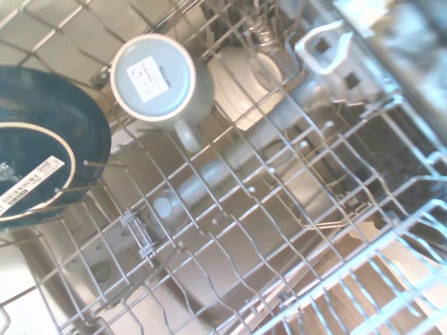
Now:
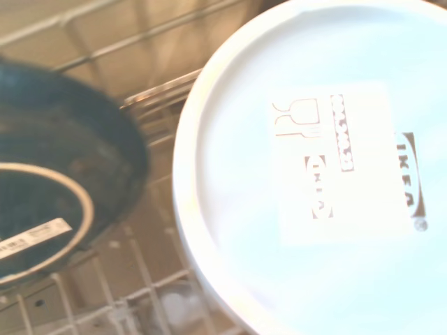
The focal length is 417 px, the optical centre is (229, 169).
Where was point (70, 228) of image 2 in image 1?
[63, 162]
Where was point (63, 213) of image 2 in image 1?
[51, 152]
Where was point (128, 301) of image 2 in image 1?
[129, 210]
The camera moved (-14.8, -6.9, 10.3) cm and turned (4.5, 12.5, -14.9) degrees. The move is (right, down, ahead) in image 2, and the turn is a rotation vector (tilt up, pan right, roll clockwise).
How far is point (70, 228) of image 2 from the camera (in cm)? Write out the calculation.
In image 1: (63, 162)
Lens distortion: small
Corrected for the turn = (63, 162) rotated by (-4.5, -12.5, 14.9) degrees = (-49, 135)
Parallax in x = -49 - 70 = -119 px
Pixels from centre = -49 - 229 = -278 px
Depth = (focal length * move right - pixels from centre * move ahead) / parallax = (417 * (-14.8) - (-278) * 10.3) / (-119) = (-6171.6 - (-2863.4)) / (-119) = -3308.2 / (-119) = 27.8 cm
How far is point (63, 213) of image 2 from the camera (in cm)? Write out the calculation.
In image 1: (51, 152)
Lens distortion: small
Corrected for the turn = (51, 152) rotated by (-4.5, -12.5, 14.9) degrees = (-60, 121)
Parallax in x = -60 - 63 = -123 px
Pixels from centre = -60 - 229 = -289 px
Depth = (focal length * move right - pixels from centre * move ahead) / parallax = (417 * (-14.8) - (-289) * 10.3) / (-123) = (-6171.6 - (-2976.7)) / (-123) = -3194.9 / (-123) = 26.0 cm
